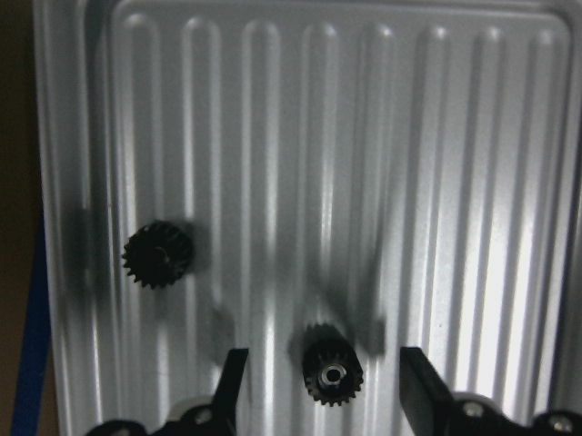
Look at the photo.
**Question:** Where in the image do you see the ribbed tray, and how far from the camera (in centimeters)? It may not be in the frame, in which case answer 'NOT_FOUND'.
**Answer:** (x=509, y=135), 15.4 cm

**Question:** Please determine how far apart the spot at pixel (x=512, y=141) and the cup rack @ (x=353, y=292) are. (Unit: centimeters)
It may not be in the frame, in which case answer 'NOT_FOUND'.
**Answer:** NOT_FOUND

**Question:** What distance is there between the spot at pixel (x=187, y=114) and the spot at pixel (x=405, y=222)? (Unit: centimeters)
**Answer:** My estimate is 8.7 cm.

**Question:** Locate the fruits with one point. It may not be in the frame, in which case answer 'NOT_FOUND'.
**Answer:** NOT_FOUND

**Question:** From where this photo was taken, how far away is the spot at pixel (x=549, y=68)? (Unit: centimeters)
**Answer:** 15.1 cm.

